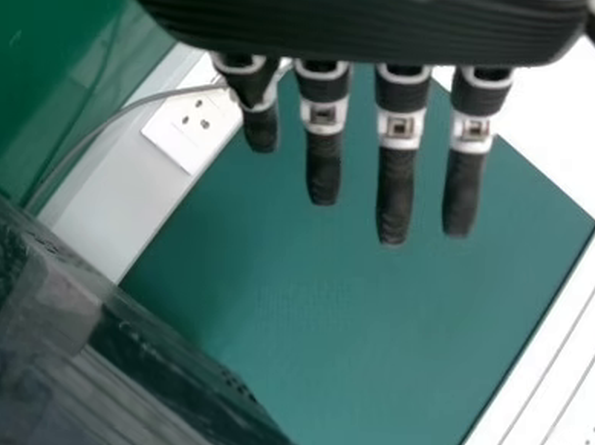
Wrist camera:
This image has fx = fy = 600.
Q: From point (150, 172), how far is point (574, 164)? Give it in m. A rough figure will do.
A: 0.47 m
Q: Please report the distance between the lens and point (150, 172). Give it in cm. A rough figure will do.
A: 59 cm
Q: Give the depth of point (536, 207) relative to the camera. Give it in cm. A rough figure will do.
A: 65 cm
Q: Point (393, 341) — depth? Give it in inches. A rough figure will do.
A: 24 in
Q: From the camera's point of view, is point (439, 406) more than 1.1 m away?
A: no
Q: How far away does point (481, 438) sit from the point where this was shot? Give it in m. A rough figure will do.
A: 0.61 m
